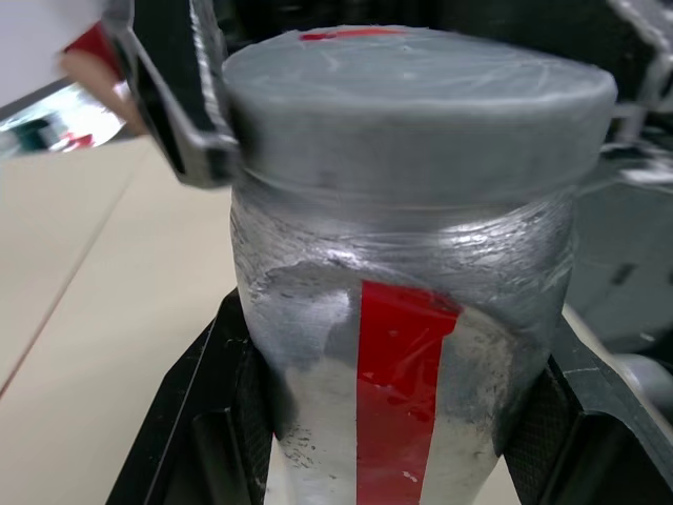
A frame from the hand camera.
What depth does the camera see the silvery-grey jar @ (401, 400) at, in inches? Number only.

2.3

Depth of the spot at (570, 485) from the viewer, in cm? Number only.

6.0

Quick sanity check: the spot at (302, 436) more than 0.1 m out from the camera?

Nope.

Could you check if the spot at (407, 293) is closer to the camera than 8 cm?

Yep.

